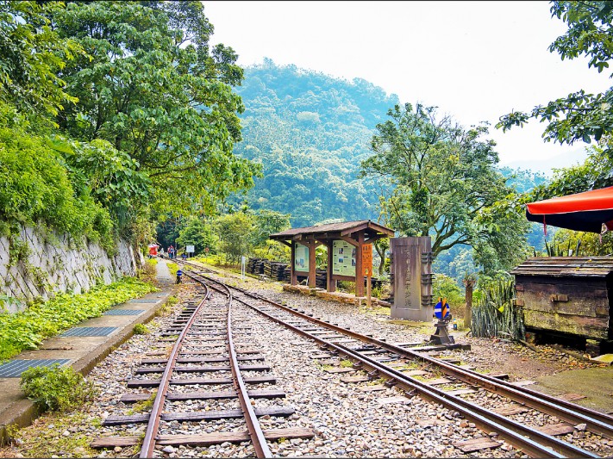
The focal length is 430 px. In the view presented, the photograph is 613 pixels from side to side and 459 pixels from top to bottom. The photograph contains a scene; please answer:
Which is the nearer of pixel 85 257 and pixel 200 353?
pixel 200 353

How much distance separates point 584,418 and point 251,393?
3.49 metres

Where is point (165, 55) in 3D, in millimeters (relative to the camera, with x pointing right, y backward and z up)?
(-4985, -15062, 6175)

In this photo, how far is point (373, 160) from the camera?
82.4ft

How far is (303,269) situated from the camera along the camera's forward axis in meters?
20.0

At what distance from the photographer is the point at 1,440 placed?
3.68 meters

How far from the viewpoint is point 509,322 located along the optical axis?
8.67 meters

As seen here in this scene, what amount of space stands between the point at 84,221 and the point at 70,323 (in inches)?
173

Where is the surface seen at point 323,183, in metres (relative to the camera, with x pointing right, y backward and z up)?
(3.18, -79.26, 8.47)

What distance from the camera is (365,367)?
6.57 meters

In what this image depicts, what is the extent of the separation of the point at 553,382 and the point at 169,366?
17.2 feet

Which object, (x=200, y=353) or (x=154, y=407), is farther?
(x=200, y=353)

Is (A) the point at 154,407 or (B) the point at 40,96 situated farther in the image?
(B) the point at 40,96

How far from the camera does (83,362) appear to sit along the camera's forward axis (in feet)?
19.3

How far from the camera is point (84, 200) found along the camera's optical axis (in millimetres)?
12454

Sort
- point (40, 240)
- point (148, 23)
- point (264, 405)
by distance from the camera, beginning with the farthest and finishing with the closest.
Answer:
point (148, 23) > point (40, 240) > point (264, 405)

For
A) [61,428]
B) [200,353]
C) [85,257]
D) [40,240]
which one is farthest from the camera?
[85,257]

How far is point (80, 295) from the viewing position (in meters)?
11.2

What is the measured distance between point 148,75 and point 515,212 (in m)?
12.1

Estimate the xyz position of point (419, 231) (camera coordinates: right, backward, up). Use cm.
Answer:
(556, -2119, -8)

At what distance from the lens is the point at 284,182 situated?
77.9 metres

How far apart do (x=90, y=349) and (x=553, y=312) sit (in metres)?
7.78

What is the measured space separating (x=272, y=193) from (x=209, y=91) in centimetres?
6157
